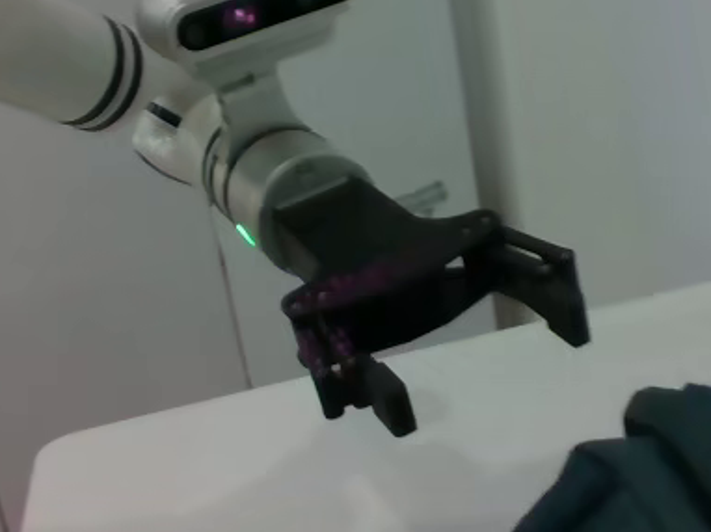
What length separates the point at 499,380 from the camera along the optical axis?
0.791 metres

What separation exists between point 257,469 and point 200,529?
69 mm

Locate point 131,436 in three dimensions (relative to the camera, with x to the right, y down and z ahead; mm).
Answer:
(-154, 117, 800)

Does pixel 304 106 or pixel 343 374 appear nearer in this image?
pixel 343 374

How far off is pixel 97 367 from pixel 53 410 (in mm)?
74

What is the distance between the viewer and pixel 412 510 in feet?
2.130

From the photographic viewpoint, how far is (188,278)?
134.2 cm

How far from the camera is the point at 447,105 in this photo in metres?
1.283

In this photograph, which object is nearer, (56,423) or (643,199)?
(643,199)

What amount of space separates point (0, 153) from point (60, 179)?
67 millimetres

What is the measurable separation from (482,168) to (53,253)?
19.89 inches

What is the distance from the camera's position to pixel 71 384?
4.499ft

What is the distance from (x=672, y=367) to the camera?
0.770m

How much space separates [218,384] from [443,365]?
616mm

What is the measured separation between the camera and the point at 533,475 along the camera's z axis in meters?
0.665

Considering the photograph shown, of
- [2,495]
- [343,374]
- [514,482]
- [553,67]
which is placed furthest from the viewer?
[2,495]

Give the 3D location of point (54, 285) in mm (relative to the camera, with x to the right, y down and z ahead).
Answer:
(-342, 21, 1320)

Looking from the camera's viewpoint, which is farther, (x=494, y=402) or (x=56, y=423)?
(x=56, y=423)

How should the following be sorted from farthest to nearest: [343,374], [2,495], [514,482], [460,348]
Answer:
1. [2,495]
2. [460,348]
3. [514,482]
4. [343,374]

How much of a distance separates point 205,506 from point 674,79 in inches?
20.22

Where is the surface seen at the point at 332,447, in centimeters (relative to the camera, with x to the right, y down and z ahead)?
(-1.5, 11.7, 73.9)

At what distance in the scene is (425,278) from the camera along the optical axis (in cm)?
44.1

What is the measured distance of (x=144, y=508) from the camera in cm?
70.2
